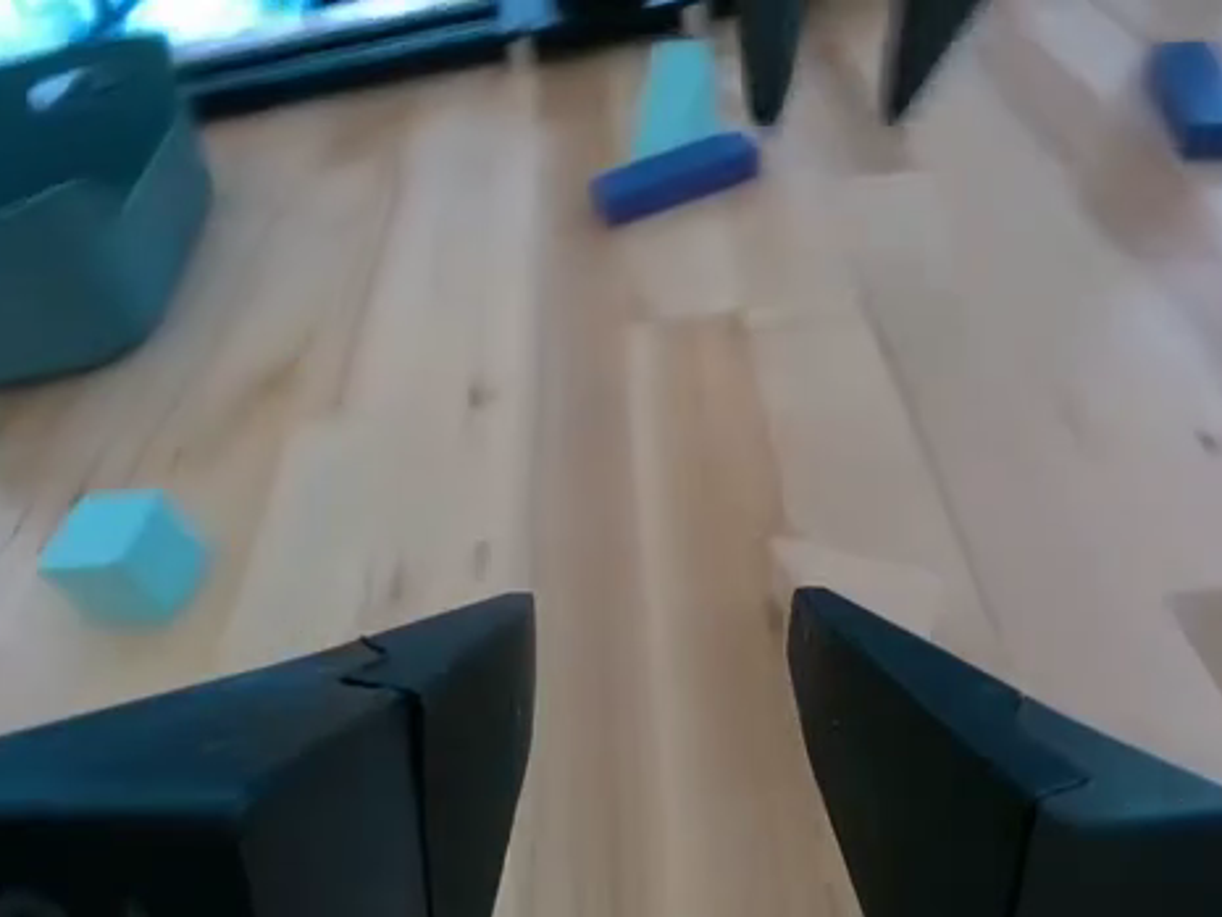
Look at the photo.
The depth of the cyan cube at (127, 555) is ten inches.
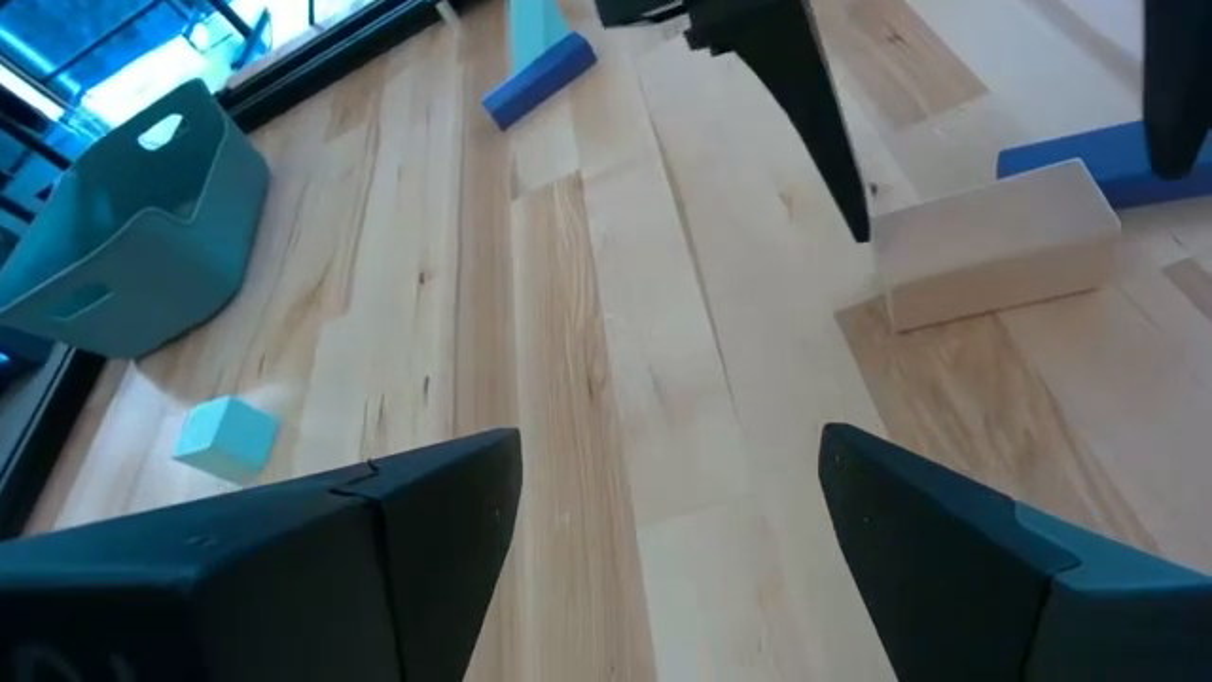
The depth of the cyan cube is twelve inches.
